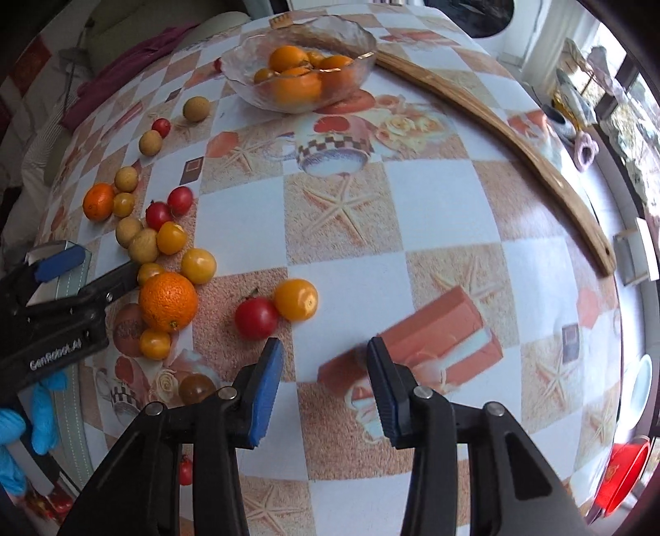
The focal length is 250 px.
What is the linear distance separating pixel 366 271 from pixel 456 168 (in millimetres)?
97

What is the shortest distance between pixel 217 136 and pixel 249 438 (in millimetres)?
214

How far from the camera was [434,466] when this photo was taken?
42mm

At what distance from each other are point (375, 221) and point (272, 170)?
7.8 centimetres

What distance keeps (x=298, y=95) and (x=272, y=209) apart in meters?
0.082

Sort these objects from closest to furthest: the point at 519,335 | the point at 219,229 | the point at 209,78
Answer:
the point at 519,335 < the point at 219,229 < the point at 209,78

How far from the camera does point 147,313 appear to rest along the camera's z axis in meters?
0.112

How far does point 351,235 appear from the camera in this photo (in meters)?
0.140

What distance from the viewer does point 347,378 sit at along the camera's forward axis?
0.124m

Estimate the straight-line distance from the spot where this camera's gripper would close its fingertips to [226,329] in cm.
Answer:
5.9

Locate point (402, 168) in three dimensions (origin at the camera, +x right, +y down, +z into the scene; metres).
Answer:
(0.050, -0.072, 0.146)

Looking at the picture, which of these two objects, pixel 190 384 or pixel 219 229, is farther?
pixel 219 229

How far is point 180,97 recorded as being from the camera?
206 mm

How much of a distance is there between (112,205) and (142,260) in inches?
3.47

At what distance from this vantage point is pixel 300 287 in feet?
0.395

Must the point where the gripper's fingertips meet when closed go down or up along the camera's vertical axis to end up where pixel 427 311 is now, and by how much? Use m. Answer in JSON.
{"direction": "up", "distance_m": 0.020}

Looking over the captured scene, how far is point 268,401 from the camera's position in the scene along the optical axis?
80 mm

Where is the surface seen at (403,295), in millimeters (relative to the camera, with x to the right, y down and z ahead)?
(42, 7, 129)

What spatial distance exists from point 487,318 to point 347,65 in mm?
172

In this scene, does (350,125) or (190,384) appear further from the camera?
(350,125)

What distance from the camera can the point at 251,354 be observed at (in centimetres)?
13.3

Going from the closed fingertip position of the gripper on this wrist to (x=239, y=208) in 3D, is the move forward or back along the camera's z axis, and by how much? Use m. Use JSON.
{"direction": "forward", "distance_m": 0.025}

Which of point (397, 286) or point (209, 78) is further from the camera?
point (209, 78)

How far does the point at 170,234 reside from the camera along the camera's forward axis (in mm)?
141

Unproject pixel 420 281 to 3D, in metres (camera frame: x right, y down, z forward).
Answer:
(0.052, 0.000, 0.129)

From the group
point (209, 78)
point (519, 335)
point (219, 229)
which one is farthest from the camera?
point (209, 78)

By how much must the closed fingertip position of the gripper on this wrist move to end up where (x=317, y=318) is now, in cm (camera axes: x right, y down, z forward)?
(-0.5, -1.7, 0.4)
